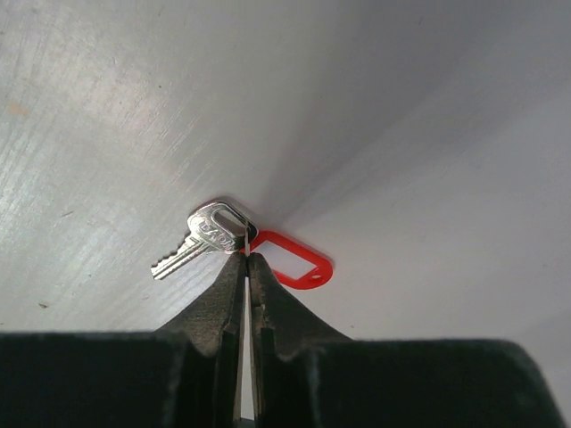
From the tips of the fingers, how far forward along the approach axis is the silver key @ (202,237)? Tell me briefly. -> I'd say 0.6 centimetres.
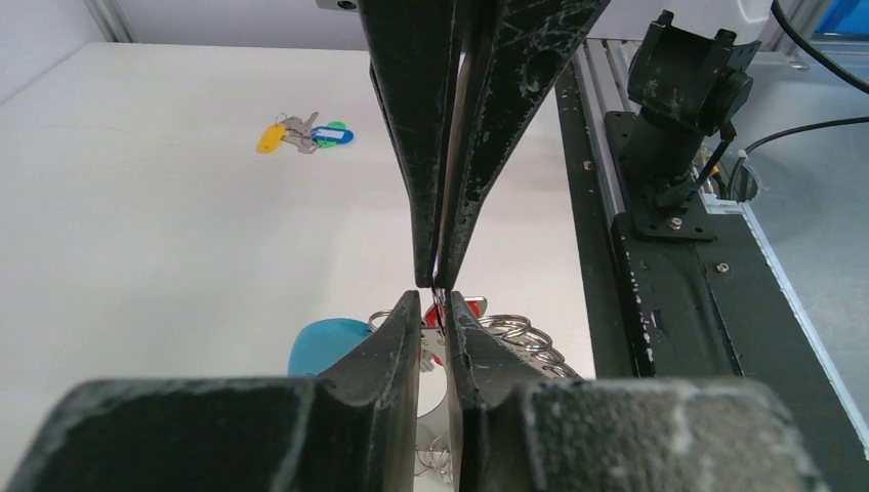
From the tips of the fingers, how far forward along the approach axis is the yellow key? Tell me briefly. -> I'd say 33.8 centimetres.
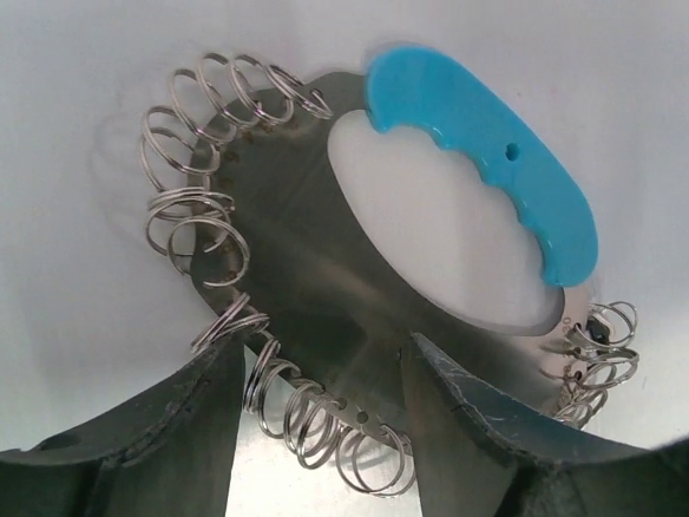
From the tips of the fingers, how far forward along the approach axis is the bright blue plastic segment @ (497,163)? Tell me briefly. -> I'd say 6.7 centimetres.
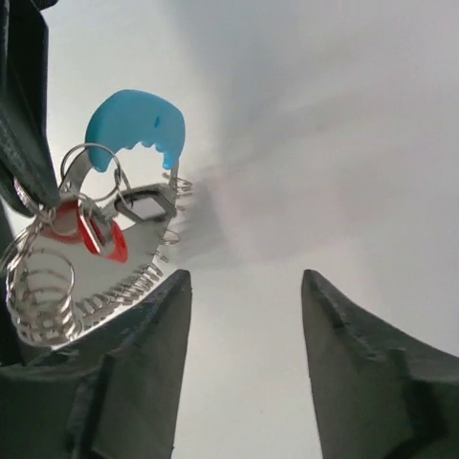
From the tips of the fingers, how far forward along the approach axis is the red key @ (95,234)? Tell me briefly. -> I'd say 2.1 centimetres.
